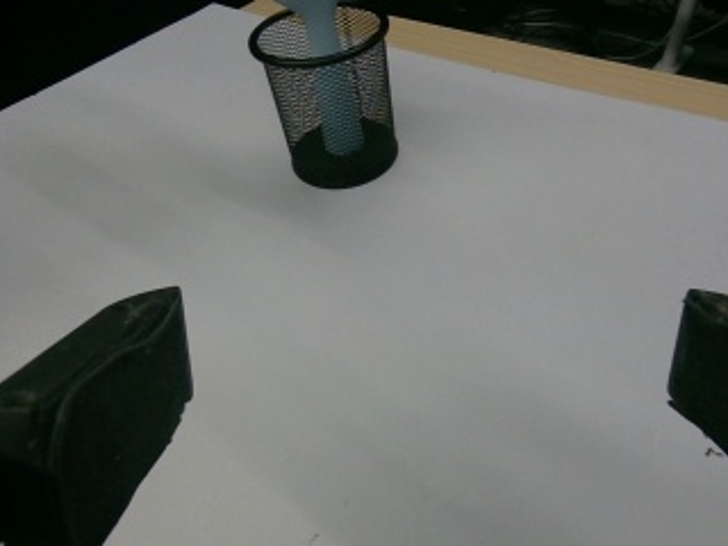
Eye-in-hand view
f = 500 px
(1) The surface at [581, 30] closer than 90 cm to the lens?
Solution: no
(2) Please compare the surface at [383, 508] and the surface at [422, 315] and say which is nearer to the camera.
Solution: surface at [383, 508]
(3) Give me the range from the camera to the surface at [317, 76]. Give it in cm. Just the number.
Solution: 29.2
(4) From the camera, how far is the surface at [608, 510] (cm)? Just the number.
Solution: 19.8
